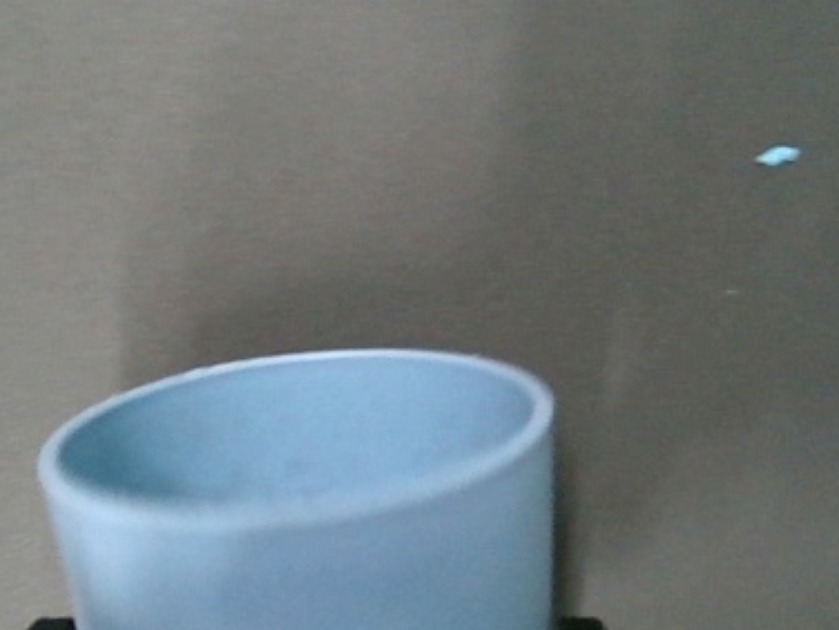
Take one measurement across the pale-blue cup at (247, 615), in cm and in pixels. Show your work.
Real size ~ 7.5 cm
Edge pixels: (76, 615), (550, 615)
Apparent size = 550 - 76 = 474 px
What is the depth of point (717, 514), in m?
0.182
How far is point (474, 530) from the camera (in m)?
0.123
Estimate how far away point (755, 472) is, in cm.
18.1
